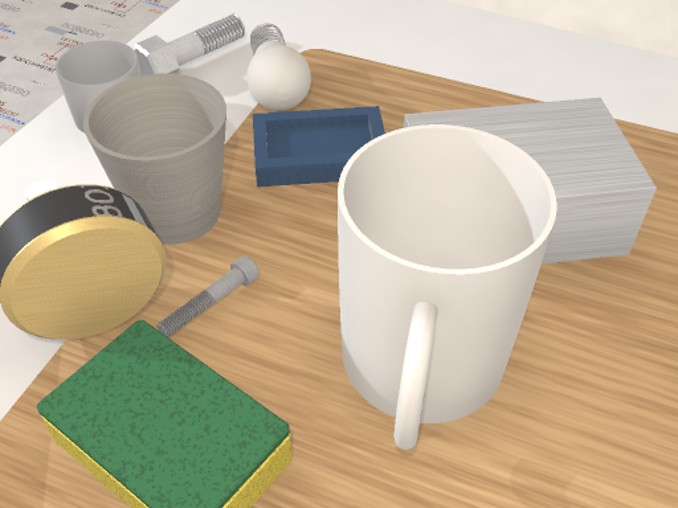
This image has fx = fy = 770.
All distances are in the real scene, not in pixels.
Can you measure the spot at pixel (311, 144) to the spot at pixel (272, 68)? 61 mm
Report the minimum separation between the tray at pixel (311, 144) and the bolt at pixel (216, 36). 86 mm
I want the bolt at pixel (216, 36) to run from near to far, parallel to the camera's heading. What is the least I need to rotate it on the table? 48 degrees
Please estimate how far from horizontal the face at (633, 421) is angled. 0 degrees
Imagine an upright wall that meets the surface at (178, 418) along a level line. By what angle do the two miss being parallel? 90 degrees
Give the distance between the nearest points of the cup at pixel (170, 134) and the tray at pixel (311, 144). 25 mm
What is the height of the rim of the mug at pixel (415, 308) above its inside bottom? 115 mm
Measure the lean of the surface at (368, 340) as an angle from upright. 2 degrees
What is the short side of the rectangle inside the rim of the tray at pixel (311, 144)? 40 mm
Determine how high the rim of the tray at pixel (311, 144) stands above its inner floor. 8 mm
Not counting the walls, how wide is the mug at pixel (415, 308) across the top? 89 mm
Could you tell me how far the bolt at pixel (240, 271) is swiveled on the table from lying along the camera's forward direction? 43 degrees
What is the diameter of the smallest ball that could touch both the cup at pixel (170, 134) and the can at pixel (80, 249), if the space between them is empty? 14 mm
